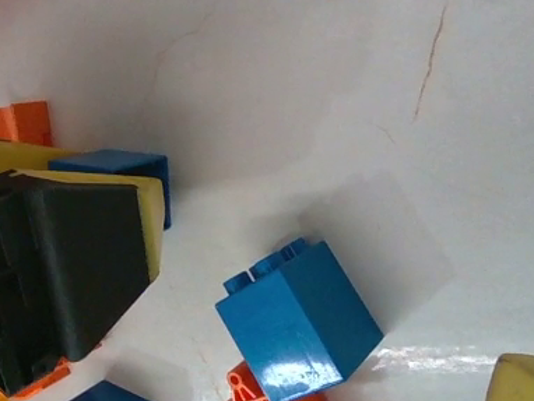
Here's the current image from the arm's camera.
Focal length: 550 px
**Question:** Am I right that the tilted blue block near 299,319 is wider than 2.6 cm? (yes/no)
**Answer:** Yes

